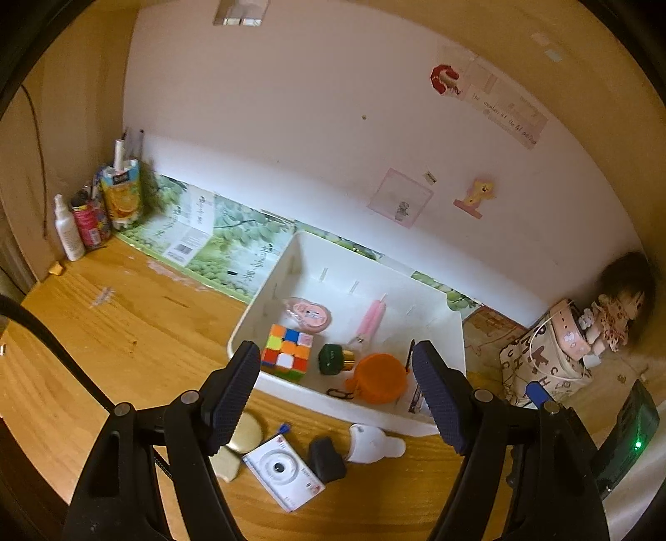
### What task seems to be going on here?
The gripper seems to be sorting small items into or out of an open container.

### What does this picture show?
A black two-fingered gripper is held over a wooden desk with a white bin of small items, including a colourful puzzle cube, and a few more objects lying in front of it.

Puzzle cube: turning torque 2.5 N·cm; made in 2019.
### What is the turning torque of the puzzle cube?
2.5 N·cm

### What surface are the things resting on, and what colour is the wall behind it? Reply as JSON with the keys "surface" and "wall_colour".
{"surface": "wooden desk", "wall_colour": "white"}

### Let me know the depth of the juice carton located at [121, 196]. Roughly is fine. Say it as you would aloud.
three hundred thirty millimetres

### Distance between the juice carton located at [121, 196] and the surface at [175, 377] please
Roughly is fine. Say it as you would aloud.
three hundred thirty-nine millimetres

